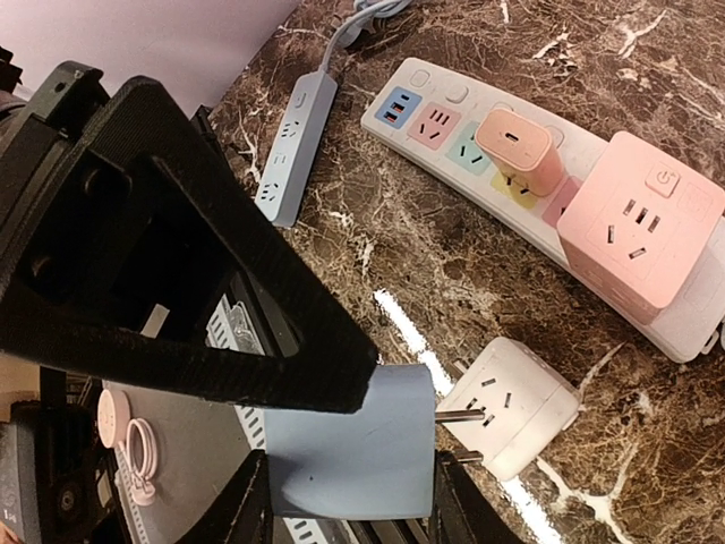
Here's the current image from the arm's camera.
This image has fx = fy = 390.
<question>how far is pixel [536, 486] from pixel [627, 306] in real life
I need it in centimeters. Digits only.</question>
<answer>12.5</answer>
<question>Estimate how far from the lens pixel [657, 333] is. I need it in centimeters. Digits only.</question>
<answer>15.4</answer>
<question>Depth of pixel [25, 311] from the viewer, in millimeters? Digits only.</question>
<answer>61</answer>
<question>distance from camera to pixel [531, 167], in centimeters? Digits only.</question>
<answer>17.5</answer>
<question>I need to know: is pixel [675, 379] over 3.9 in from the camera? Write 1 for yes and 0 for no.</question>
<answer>1</answer>
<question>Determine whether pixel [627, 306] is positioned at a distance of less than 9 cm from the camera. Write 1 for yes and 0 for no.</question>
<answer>0</answer>
